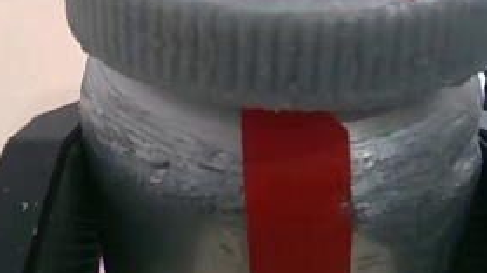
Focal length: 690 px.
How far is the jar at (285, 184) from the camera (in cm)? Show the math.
True span: about 4.1 cm
Opposite edges: (98, 184), (473, 184)
Span in the image = 473 - 98 = 375 px
Distance from the camera = focal length * true span / span in the image = 690 * 4.1 / 375 = 7.5 cm
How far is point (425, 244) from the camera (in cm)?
7.1
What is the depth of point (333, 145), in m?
0.062
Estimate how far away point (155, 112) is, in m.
0.066
